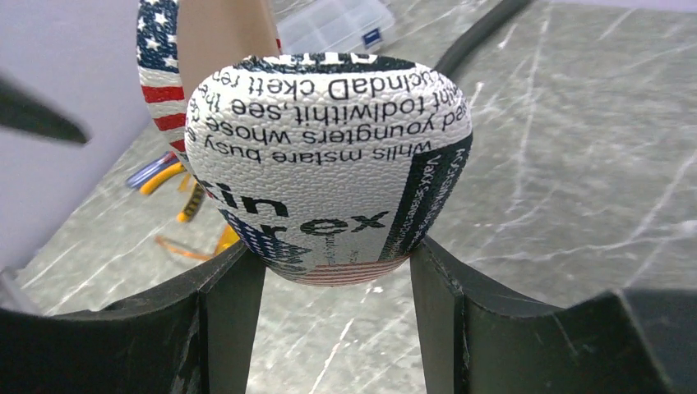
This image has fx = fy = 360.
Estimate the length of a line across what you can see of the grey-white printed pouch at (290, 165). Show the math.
Physical size: about 5.9 cm
Endpoints: (189, 159), (458, 177)
Apparent size = sqrt((458 - 189)^2 + (177 - 159)^2) = 270 px
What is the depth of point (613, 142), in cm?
36.5
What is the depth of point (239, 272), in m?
0.110
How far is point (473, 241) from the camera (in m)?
0.360
